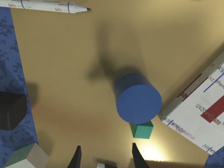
Estimate the camera's range to the point at (84, 102). Report lengths in metres. Answer in JSON.
=> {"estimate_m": 0.215}
Between the point at (84, 102) and the marker at (30, 3), what's the distance? Report lengths in metres. Answer in JSON.
=> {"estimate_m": 0.148}
How far into the scene is the marker at (30, 3), counting from the camera? Report lengths in metres. Answer in JSON.
=> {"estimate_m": 0.146}
need distance the battery at (106, 167) to the cylinder at (136, 99)
Report lengths in metres. Answer in JSON.
=> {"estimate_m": 0.180}
